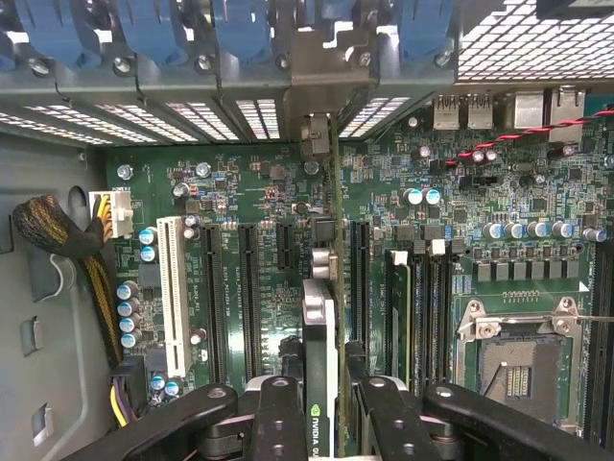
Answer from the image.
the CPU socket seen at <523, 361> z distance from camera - 8.7 inches
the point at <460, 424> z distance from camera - 3.6 inches
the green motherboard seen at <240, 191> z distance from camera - 8.1 inches
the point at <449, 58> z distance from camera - 3.8 inches
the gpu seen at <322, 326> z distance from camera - 5.3 inches
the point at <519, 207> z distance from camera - 8.4 inches
